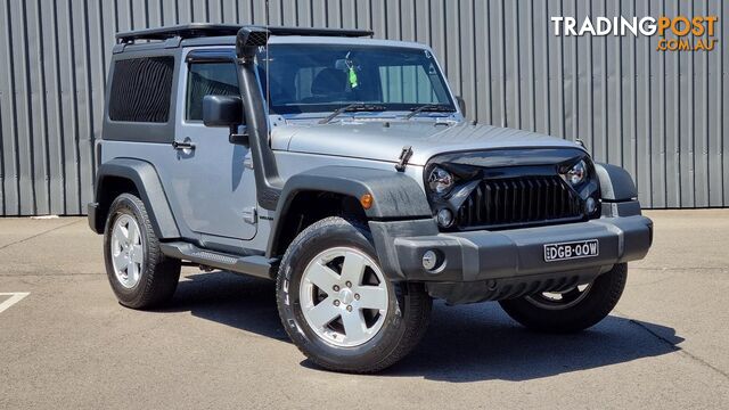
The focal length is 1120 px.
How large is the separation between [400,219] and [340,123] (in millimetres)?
1373

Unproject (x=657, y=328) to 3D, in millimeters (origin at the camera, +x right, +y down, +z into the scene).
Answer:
(1959, 825, 7473)

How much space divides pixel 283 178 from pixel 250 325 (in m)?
1.36

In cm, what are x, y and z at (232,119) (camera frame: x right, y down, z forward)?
(-84, -55, 714)

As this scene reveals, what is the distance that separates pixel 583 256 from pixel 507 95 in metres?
8.88

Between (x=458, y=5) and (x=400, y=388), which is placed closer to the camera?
(x=400, y=388)

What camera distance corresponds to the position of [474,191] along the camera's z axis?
6.14 meters

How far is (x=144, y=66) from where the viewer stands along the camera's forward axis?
853cm

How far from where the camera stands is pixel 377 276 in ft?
20.1

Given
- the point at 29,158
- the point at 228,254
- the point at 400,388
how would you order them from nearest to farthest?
the point at 400,388 → the point at 228,254 → the point at 29,158

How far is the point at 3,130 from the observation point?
48.2ft

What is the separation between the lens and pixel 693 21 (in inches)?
589

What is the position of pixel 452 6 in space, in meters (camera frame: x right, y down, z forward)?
(1.17, -2.63, 14.82)

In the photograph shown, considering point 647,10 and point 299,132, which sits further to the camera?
point 647,10

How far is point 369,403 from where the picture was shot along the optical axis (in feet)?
18.5

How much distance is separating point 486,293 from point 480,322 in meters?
1.82

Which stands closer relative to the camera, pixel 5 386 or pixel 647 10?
pixel 5 386

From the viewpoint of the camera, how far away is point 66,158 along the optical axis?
14.7 meters

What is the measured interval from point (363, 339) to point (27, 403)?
5.89 feet

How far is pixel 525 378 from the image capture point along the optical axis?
20.1 feet

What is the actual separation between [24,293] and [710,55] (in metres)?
9.83

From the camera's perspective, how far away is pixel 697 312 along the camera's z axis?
8000 mm

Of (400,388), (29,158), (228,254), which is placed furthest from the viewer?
(29,158)
